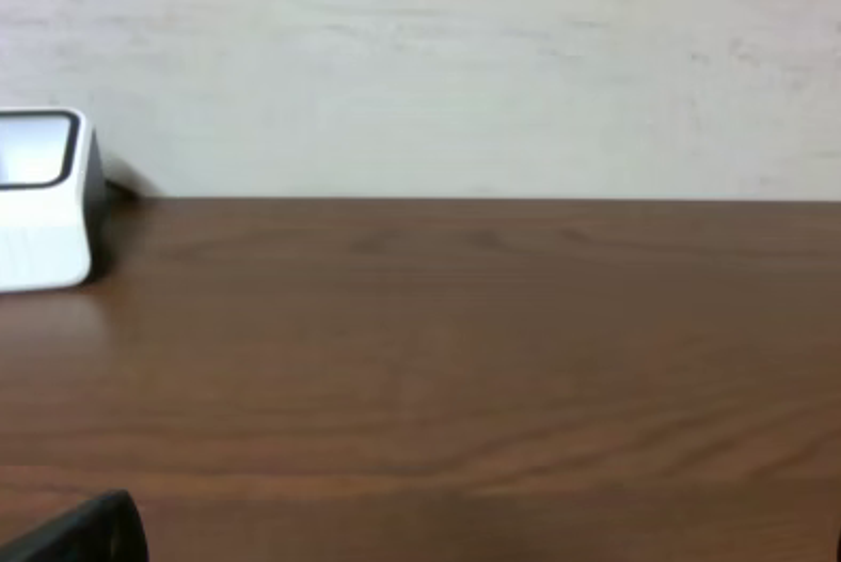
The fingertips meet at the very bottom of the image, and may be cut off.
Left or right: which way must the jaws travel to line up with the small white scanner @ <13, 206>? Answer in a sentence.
I'm going with left.

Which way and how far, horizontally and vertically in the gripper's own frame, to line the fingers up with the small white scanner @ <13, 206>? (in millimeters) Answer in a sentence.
Move the gripper 287 millimetres to the left and 50 millimetres down.

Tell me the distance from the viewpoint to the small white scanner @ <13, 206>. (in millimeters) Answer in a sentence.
It's 419 millimetres away.

